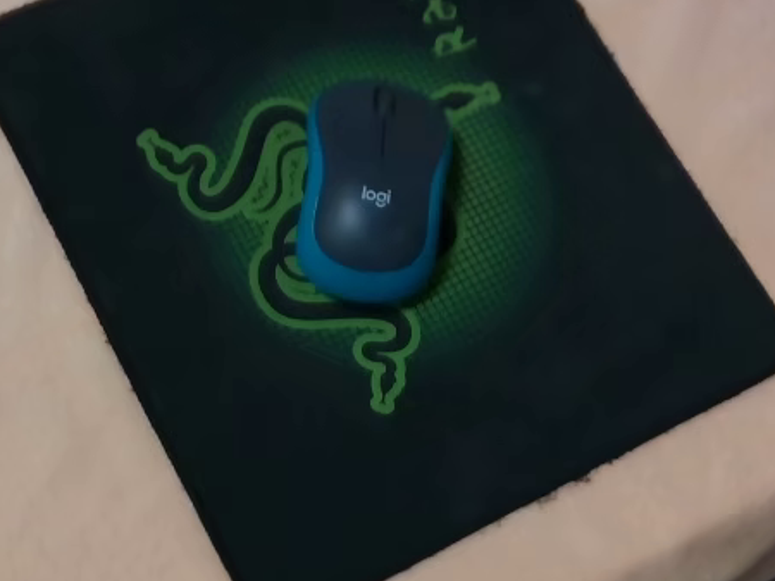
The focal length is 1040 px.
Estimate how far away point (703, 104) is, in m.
0.457
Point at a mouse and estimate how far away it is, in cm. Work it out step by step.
Location: (378, 135)
Opposite edges: (364, 302), (384, 84)
Size in pixels = √((384 - 364)² + (302 - 84)²) = 219 px
Real size ≈ 8.8 cm
Distance = focal length · real size / size in pixels = 1040 · 8.8 / 219 = 41.8 cm
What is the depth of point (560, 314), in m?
0.423
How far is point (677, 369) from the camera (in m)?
0.422
